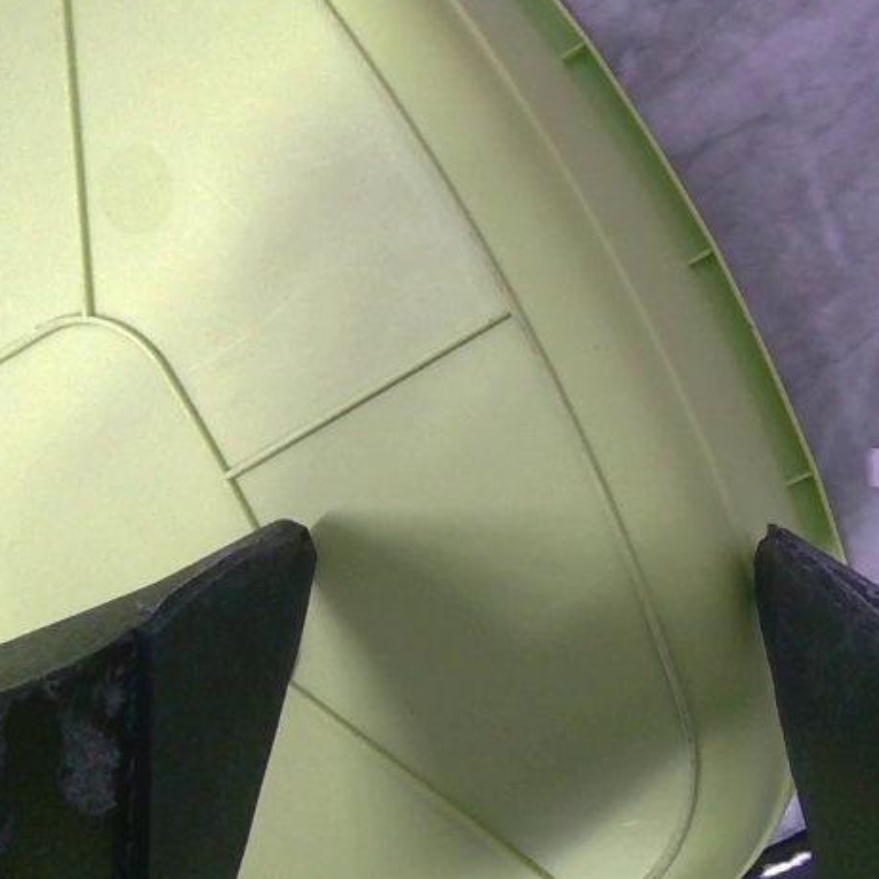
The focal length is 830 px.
> Which side would I find the large container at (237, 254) on relative to my fingers, left or right? Tell me briefly.
Confirmed: left.
> How far in front of the end effector tip, along its axis, is the large container? Tell me briefly.
Estimated 3.5 cm.
